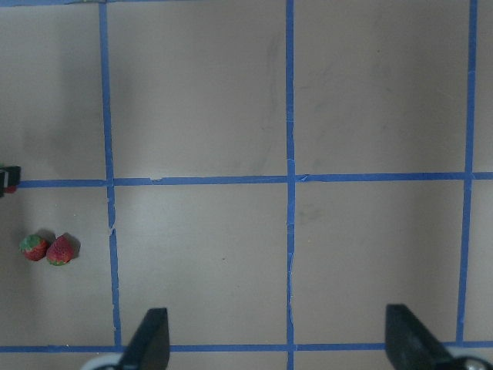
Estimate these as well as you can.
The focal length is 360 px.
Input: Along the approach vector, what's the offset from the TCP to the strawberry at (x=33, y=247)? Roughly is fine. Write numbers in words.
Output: Twenty-nine centimetres
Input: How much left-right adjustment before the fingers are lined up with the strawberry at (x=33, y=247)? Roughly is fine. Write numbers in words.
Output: Twenty-nine centimetres left
